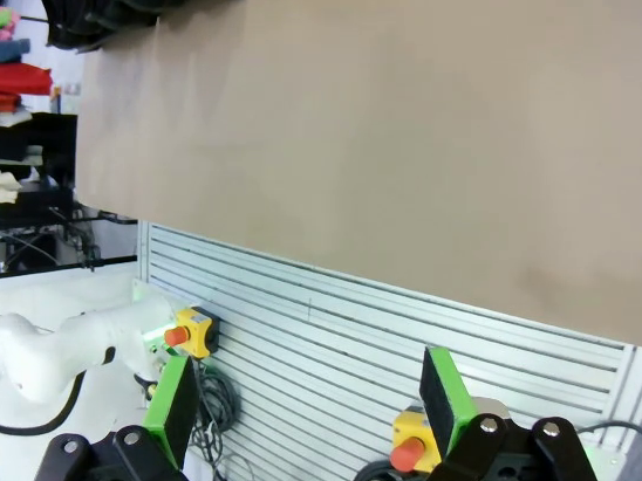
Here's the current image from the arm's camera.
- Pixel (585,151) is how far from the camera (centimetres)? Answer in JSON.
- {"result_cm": 32.1}
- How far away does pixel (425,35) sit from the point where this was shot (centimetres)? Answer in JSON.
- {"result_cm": 39.2}
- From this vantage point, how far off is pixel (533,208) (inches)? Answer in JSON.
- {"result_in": 14.0}
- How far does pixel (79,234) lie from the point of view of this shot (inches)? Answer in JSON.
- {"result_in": 108.2}
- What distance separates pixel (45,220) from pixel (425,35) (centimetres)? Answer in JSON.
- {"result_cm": 278.6}
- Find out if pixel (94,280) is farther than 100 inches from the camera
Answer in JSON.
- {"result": false}
